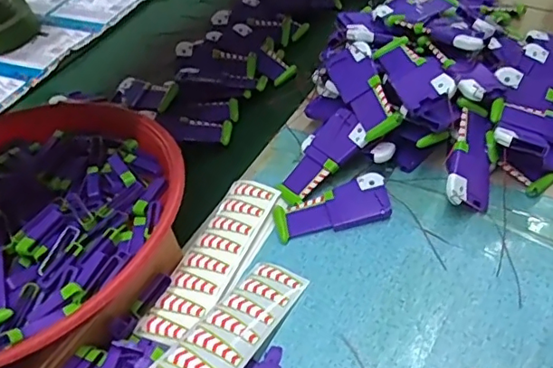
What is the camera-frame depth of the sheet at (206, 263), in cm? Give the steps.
Edge pixels: (267, 185), (158, 343)
Real span parallel to the image plane ≈ 18.7 cm
Span in pixels = √((267 − 158)² + (343 − 185)²) = 192 px
Focal length ≈ 550 px
Depth = focal length × real span / span in pixels = 550 × 18.7 / 192 = 53.6 cm
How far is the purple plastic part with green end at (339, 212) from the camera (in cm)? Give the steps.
Edge pixels: (273, 221), (388, 193)
Real span parallel to the image plane ≈ 12.0 cm
Span in pixels = √((388 − 273)² + (221 − 193)²) = 118 px
Depth = focal length × real span / span in pixels = 550 × 12.0 / 118 = 55.9 cm
